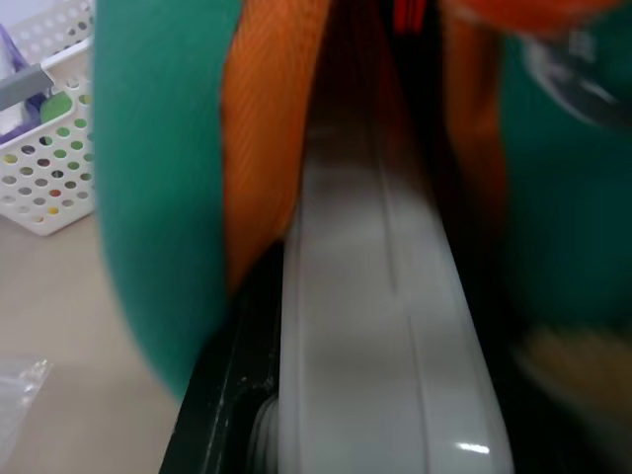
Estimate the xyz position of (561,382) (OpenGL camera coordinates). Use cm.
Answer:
(4.1, -2.4, -6.4)

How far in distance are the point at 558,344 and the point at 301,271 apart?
0.148 feet

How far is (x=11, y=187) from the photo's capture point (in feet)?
1.031

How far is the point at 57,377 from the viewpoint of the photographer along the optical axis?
11.42 inches

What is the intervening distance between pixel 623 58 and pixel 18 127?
36.0cm

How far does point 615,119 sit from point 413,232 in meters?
0.032

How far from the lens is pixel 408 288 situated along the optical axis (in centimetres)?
6.0

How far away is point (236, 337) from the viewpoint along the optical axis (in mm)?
61

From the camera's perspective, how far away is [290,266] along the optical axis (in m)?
0.063

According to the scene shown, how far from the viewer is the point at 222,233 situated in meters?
0.059

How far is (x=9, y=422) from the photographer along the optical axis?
0.873 ft

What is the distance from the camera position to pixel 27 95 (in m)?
0.249

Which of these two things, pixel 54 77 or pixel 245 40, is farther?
pixel 54 77

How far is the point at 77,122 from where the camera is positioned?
299 mm

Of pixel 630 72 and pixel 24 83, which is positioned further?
pixel 24 83

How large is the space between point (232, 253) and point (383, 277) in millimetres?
24

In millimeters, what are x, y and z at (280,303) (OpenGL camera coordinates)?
(-6, -10, -62)

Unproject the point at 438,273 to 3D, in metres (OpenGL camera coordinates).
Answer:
(0.019, -0.005, -0.062)

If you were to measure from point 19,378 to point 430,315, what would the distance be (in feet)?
1.115

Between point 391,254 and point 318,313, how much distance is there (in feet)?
0.051

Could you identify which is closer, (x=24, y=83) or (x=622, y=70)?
(x=622, y=70)
